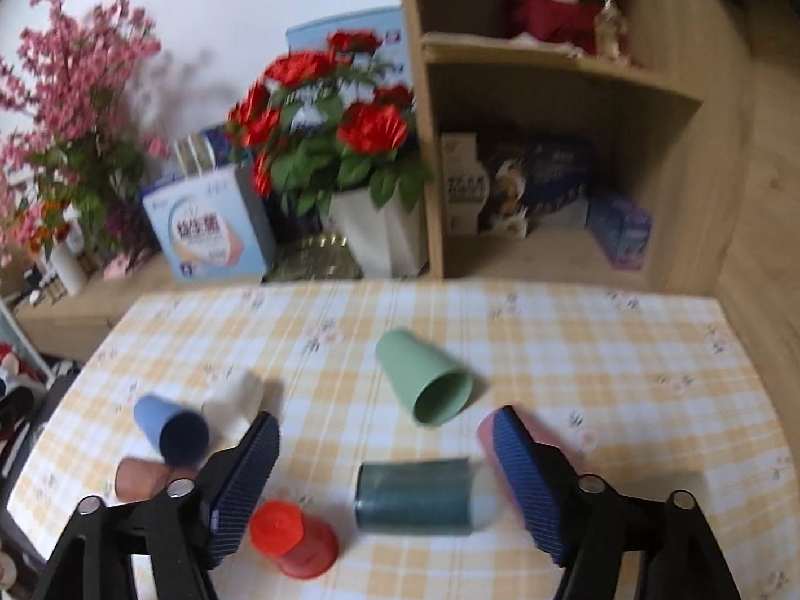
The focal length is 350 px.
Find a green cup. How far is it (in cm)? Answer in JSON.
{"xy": [424, 371], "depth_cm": 32.5}
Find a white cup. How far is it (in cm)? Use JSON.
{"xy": [230, 407], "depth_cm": 33.6}
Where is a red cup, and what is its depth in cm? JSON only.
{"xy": [299, 542], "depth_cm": 21.6}
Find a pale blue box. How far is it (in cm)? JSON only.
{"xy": [211, 226], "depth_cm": 63.8}
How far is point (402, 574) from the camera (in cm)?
24.2
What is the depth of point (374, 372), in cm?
42.4
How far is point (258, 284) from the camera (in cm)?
67.0
